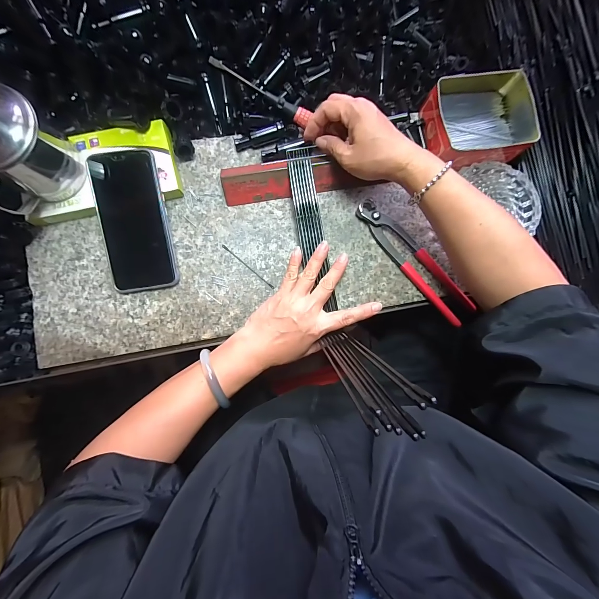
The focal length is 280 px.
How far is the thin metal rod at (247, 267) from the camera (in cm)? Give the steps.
Edge pixels: (221, 245), (274, 289)
Real size across the view ~ 8.7 cm
Size in the image = sqrt((274 - 221)**2 + (289 - 245)**2) = 69 px
Distance from the camera = focal length * real size / size in the image = 280 * 8.7 / 69 = 35.3 cm
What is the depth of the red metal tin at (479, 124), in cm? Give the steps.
Edge pixels: (419, 114), (537, 114)
Real size across the view ~ 15.5 cm
Size in the image = 537 - 419 = 118 px
Distance from the camera = focal length * real size / size in the image = 280 * 15.5 / 118 = 36.8 cm
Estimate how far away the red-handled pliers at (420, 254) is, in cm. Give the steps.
Edge pixels: (357, 208), (461, 324)
Real size across the view ~ 20.2 cm
Size in the image = sqrt((461 - 357)**2 + (324 - 208)**2) = 156 px
Distance from the camera = focal length * real size / size in the image = 280 * 20.2 / 156 = 36.3 cm
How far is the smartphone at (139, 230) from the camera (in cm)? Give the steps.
Edge pixels: (118, 150), (148, 289)
Real size across the view ~ 16.8 cm
Size in the image = sqrt((148 - 118)**2 + (289 - 150)**2) = 142 px
Distance from the camera = focal length * real size / size in the image = 280 * 16.8 / 142 = 33.1 cm
